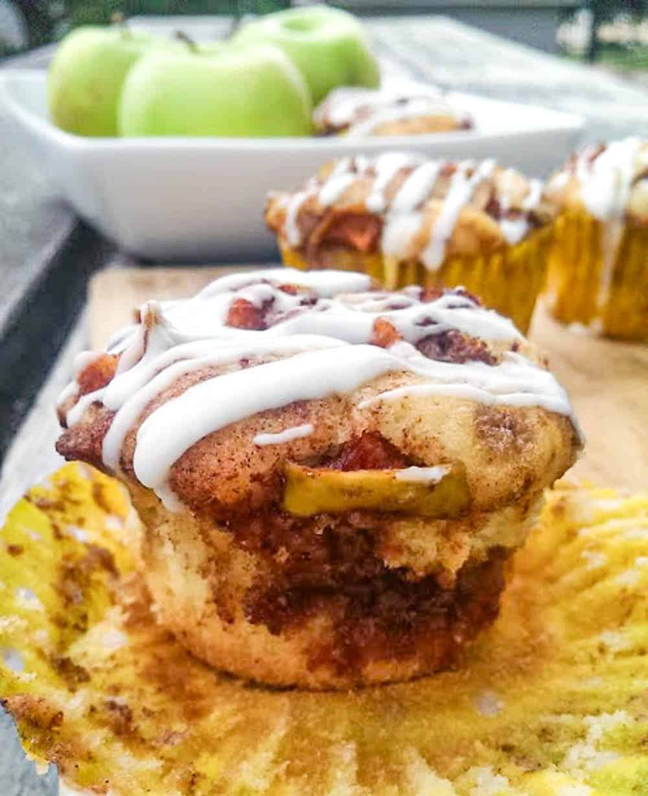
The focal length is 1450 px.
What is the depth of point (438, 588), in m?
0.241
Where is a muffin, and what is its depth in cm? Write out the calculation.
Location: (323, 467)
Edge pixels: (60, 419), (538, 503)
Size in the image = √((538 − 60)² + (503 − 419)²) = 485 px
Actual size ≈ 7.9 cm
Depth = focal length × actual size / size in the image = 1450 × 7.9 / 485 = 23.6 cm
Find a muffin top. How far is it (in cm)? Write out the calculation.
Location: (316, 391)
Edge pixels: (65, 391), (563, 391)
Size in the image = 563 − 65 = 498 px
Actual size ≈ 8.0 cm
Depth = focal length × actual size / size in the image = 1450 × 8.0 / 498 = 23.3 cm
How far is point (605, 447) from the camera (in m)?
0.335
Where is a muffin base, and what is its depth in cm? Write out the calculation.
Location: (324, 619)
Edge pixels: (146, 578), (470, 638)
Size in the image = √((470 − 146)² + (638 − 578)²) = 330 px
Actual size ≈ 5.5 cm
Depth = focal length × actual size / size in the image = 1450 × 5.5 / 330 = 24.2 cm
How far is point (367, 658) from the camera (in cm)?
24.0
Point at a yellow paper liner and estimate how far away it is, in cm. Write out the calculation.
Location: (470, 272)
Edge pixels: (283, 260), (543, 279)
Size in the image = √((543 − 283)² + (279 − 260)²) = 261 px
Actual size ≈ 6.8 cm
Depth = focal length × actual size / size in the image = 1450 × 6.8 / 261 = 37.8 cm
